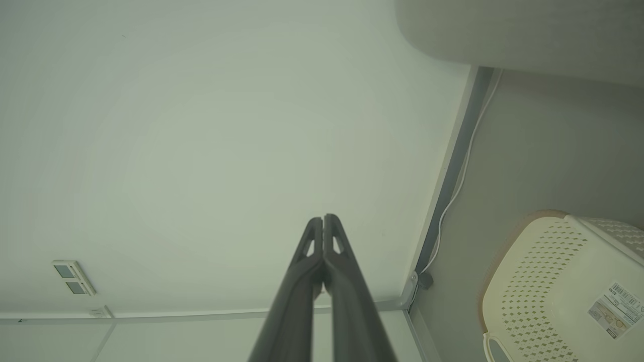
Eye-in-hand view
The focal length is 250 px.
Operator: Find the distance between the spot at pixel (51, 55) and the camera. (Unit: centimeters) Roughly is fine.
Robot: Approx. 53cm
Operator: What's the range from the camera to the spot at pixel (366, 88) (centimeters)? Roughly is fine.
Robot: Approx. 65cm
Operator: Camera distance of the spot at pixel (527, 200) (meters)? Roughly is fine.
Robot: Approx. 0.54m
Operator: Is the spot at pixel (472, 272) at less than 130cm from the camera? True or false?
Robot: True
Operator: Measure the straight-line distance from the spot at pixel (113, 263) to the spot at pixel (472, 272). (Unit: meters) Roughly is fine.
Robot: Approx. 1.16m
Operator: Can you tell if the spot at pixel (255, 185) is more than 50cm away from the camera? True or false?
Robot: True
